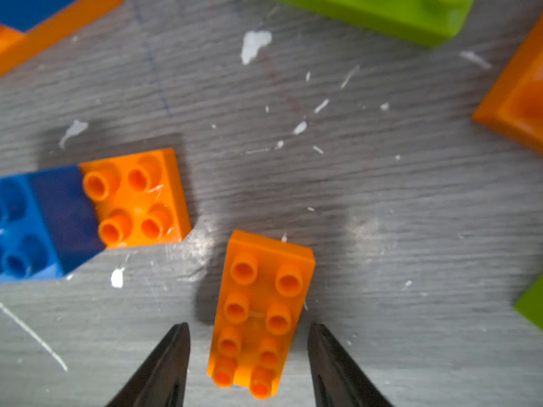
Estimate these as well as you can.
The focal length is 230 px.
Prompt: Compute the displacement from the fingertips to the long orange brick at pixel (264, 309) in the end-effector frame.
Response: Right: 0.2 centimetres, up: 1.8 centimetres and back: 0.3 centimetres.

